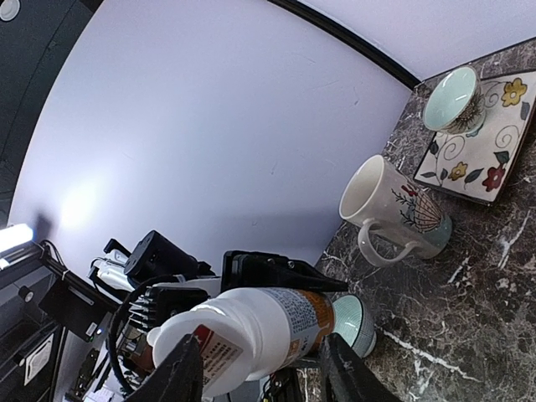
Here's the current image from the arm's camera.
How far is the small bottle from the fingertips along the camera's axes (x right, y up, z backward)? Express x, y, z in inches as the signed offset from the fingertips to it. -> (-0.2, -0.3, -1.1)
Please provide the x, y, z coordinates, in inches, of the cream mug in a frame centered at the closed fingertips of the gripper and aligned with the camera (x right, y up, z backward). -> (5.3, 2.1, -8.1)
